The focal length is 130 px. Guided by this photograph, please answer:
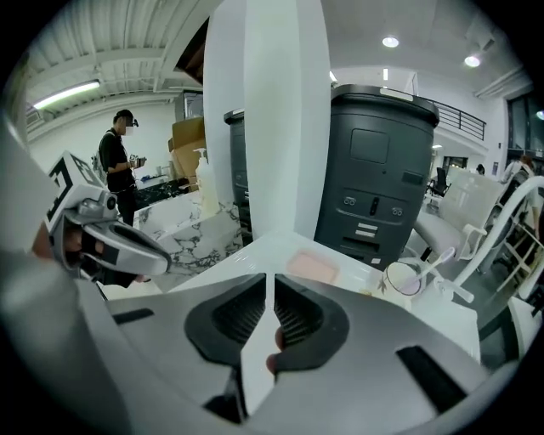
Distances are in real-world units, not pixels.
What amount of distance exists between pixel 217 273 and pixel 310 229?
0.42 m

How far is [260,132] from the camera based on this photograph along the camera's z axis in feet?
1.14

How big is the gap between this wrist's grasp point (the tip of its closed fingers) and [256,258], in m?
0.24

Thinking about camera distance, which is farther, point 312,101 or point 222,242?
point 222,242

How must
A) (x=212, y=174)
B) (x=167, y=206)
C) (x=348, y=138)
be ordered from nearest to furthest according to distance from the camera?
1. (x=348, y=138)
2. (x=212, y=174)
3. (x=167, y=206)

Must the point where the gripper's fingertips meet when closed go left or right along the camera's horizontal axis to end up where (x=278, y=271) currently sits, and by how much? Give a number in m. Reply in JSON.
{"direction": "right", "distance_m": 0.025}

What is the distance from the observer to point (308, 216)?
469 mm

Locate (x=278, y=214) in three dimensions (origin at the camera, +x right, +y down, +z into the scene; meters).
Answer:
(0.023, 0.003, 0.430)

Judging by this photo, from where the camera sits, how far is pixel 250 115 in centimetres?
34.7

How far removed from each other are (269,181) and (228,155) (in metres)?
0.96

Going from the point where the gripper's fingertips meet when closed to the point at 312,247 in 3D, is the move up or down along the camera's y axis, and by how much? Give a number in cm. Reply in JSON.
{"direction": "down", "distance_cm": 4.4}

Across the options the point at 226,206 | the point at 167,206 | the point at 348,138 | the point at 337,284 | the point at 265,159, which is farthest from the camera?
the point at 167,206

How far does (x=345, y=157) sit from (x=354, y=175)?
0.08 metres

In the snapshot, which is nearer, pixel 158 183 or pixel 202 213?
pixel 202 213

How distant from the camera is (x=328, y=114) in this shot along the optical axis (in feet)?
1.18

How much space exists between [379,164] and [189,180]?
1.45m

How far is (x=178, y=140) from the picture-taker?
90.6 cm

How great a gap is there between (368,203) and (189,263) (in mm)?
818

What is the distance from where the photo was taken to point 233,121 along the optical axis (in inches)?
32.20

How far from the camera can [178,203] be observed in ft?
2.35

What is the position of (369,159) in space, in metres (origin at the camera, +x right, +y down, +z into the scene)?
(0.398, -0.221, 0.424)

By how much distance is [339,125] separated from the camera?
429 millimetres

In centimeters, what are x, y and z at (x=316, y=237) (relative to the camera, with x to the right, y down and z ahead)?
(25.1, 13.3, 68.4)

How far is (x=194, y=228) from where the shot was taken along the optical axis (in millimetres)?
447

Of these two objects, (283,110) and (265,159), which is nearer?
(283,110)

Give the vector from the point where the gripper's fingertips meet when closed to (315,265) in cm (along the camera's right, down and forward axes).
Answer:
(12.2, 8.2, 20.2)

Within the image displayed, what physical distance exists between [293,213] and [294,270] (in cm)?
16.5
